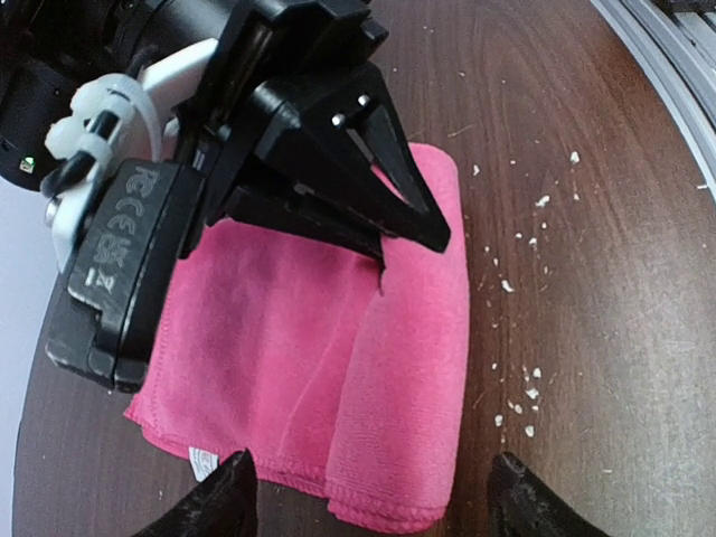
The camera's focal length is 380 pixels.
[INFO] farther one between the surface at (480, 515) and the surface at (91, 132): The surface at (480, 515).
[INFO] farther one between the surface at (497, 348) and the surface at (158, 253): The surface at (497, 348).
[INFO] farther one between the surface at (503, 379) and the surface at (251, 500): The surface at (503, 379).
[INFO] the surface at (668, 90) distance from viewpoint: 153 mm.
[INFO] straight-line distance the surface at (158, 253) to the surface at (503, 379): 130 mm.
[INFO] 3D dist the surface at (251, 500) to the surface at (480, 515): 88 mm.
